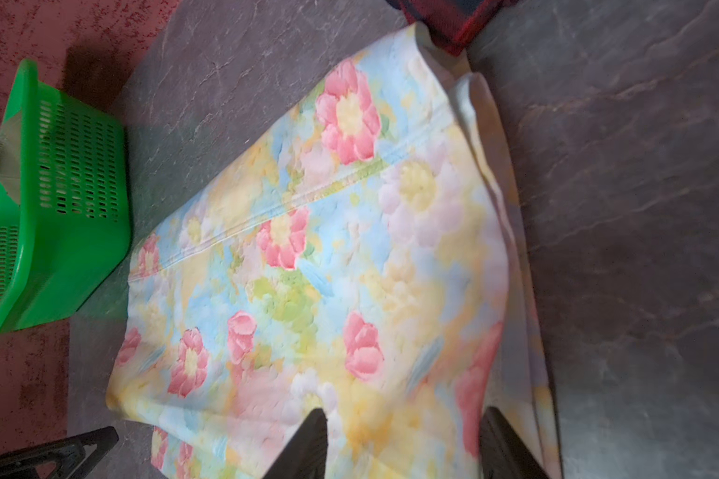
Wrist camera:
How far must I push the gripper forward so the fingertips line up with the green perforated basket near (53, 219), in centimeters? 25.3 cm
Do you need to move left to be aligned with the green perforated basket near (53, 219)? yep
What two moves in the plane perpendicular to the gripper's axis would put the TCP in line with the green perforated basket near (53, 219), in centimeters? left 36.2 cm / down 3.8 cm
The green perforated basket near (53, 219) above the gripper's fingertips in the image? yep
